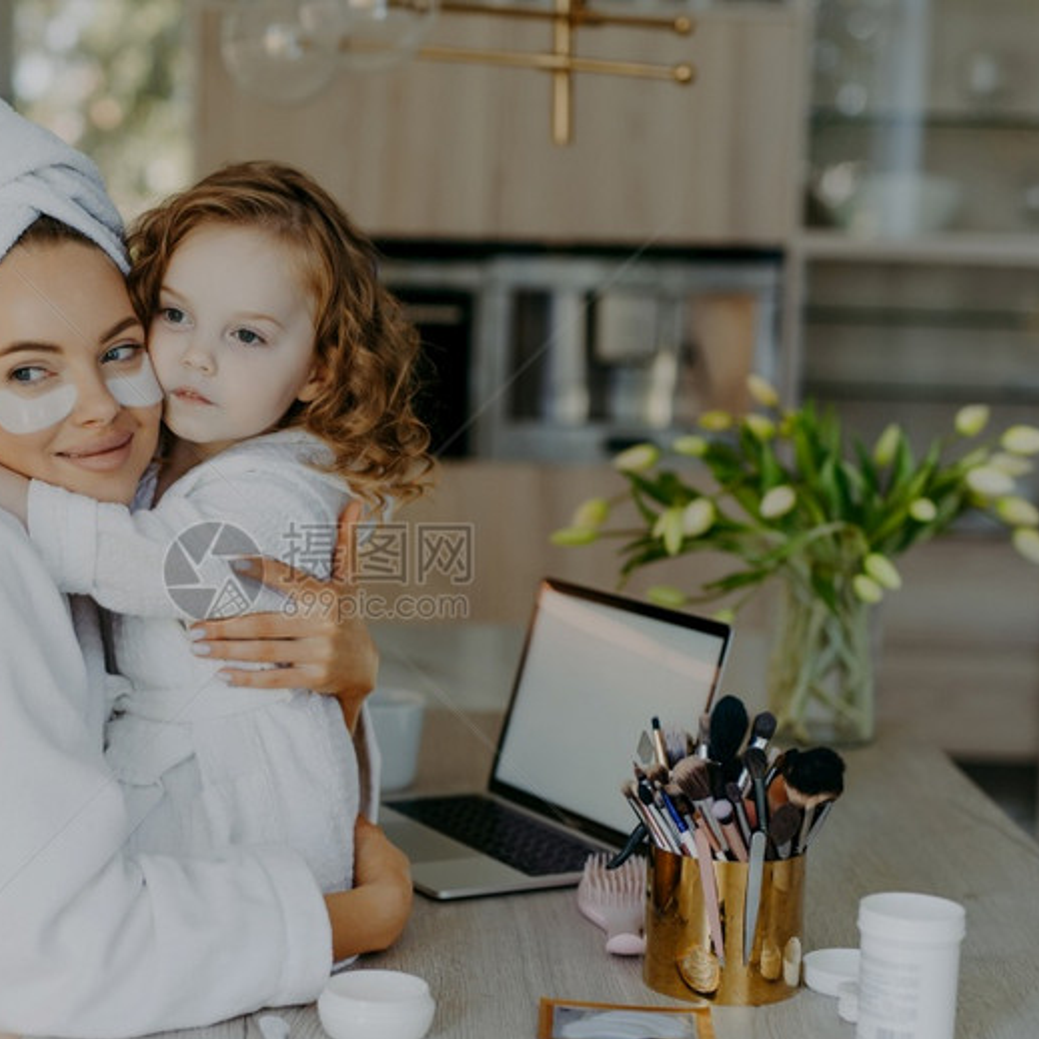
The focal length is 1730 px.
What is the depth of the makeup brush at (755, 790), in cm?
110.7
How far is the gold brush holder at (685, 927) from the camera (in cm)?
114.4
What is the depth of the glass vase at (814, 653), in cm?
194.5
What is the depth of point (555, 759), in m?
1.540
